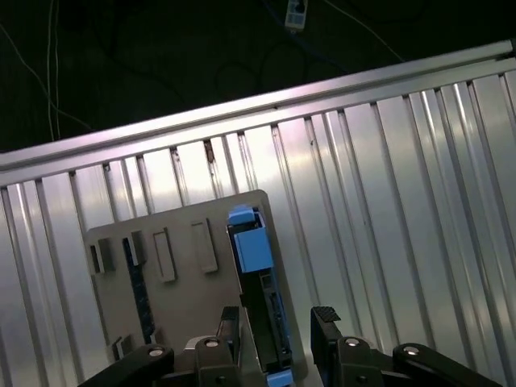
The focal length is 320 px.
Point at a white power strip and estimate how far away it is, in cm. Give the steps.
Position in the image: (294, 19)
Endpoints: (286, 14), (306, 16)
Size in the image = sqrt((306 - 286)^2 + (16 - 14)^2) = 20 px
Actual size: about 7.3 cm
Depth = focal length * actual size / size in the image = 320 * 7.3 / 20 = 116.8 cm
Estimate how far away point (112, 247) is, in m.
0.354
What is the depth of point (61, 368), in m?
0.358
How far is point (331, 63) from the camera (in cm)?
121.0
